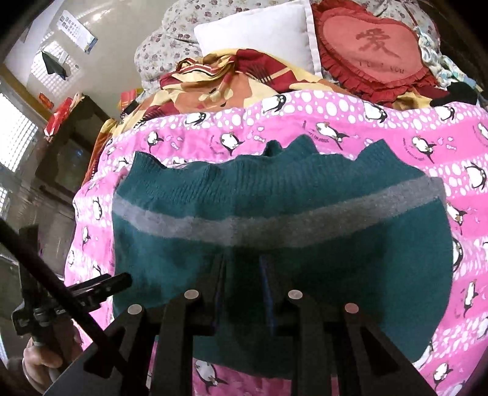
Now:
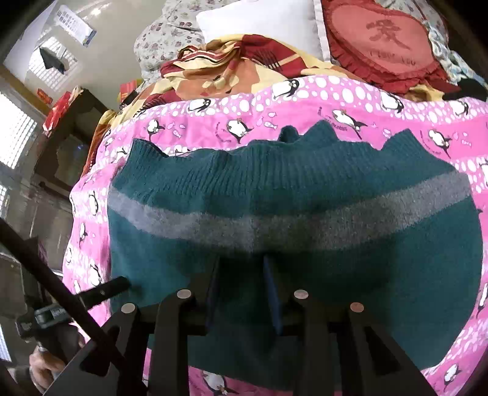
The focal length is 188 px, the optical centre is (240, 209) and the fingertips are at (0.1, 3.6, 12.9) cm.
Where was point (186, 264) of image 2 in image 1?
[180, 260]
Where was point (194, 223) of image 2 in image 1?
[187, 225]
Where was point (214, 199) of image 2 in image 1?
[204, 205]
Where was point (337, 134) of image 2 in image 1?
[317, 147]
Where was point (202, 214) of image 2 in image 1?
[193, 218]
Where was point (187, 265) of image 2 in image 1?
[182, 259]
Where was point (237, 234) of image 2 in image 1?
[220, 232]
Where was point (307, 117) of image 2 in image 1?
[292, 130]
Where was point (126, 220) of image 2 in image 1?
[128, 224]
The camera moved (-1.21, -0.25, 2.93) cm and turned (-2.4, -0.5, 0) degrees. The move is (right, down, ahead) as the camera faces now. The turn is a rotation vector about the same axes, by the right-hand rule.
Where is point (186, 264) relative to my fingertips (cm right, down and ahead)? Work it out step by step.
In image 1: (180, 260)
Lens distortion: small
Corrected for the turn = (180, 260) rotated by (2.4, 0.5, 0) degrees = (182, 252)
Parallax in y = 252 - 264 = -12 px
Pixels from centre = 252 - 209 = 43 px
Depth = (focal length · move down - pixels from centre · move ahead) / parallax = (188 · (-0.25) - 43 · 2.93) / (-12) = (-47 - 125.99) / (-12) = -172.99 / (-12) = 14.4 cm
Right of the camera ≈ -4.4 cm
Down from the camera ≈ 4.5 cm
Offset = (right, down, depth) - fingertips = (-4.4, 4.5, 14.4) - (0.1, 3.6, 12.9) = (-4.5, 0.9, 1.5) cm
If I closed now, would that point be between the fingertips? maybe
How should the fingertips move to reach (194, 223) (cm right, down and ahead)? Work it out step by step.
In image 1: (187, 225)
Lens distortion: small
Corrected for the turn = (187, 225) rotated by (2.4, 0.5, 0) degrees = (189, 217)
Parallax in y = 217 - 223 = -6 px, too small to triangulate
Depth ≈ 13.0 cm
Right of the camera = (x - centre x) · depth / focal length = (194 - 240) · 13.0 / 188 = -3.2 cm
Down from the camera = (y - centre y) · depth / focal length = (223 - 209) · 13.0 / 188 = 1.0 cm
Offset = (right, down, depth) - fingertips = (-3.2, 1.0, 13.0) - (0.1, 3.6, 12.9) = (-3.3, -2.6, 0.1) cm
If I closed now, would that point be between the fingertips? no
